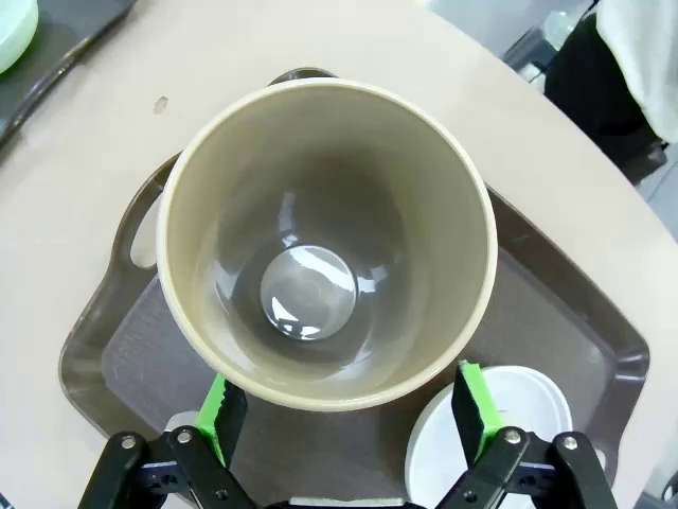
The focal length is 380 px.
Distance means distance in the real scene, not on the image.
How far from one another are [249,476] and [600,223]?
353 millimetres

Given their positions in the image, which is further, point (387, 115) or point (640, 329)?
point (640, 329)

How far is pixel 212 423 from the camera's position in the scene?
100mm

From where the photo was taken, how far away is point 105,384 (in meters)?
0.22

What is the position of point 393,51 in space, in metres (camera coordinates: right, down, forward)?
(0.046, -0.181, 0.294)

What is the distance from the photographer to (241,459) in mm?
225

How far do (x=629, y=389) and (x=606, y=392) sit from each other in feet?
0.07

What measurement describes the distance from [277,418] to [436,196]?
0.19m

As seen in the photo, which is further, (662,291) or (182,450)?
(662,291)

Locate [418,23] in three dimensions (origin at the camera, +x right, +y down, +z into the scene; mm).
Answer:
(73, -221, 305)

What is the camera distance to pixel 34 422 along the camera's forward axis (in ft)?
0.68

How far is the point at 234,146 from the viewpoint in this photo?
101mm

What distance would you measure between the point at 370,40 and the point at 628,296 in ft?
1.08

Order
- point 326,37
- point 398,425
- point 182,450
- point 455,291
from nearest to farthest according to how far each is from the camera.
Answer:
1. point 182,450
2. point 455,291
3. point 398,425
4. point 326,37

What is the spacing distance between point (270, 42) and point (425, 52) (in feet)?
0.44

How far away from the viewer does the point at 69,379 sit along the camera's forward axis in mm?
199

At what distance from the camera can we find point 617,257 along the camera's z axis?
11.46 inches

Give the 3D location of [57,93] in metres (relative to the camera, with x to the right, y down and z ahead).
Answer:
(-0.250, -0.150, 0.252)

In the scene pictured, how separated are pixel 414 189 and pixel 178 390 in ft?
0.66

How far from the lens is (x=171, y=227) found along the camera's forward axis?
0.279ft

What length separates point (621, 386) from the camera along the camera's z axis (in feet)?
0.85

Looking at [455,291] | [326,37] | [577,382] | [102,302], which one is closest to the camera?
[455,291]

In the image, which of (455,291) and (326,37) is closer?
(455,291)
